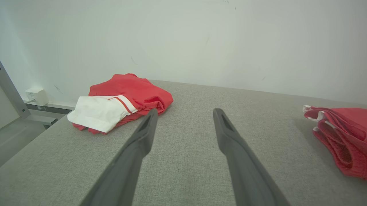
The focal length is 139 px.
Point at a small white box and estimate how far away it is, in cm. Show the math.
Pixel: (35, 95)
Endpoints: (35, 86), (38, 106)
Size in pixels = sqrt((38 - 35)^2 + (106 - 86)^2) = 20 px
True size ≈ 11.0 cm
Distance from the camera = focal length * true size / size in pixels = 139 * 11.0 / 20 = 76.5 cm
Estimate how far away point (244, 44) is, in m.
0.550
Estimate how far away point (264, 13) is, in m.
0.492
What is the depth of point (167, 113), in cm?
30.5
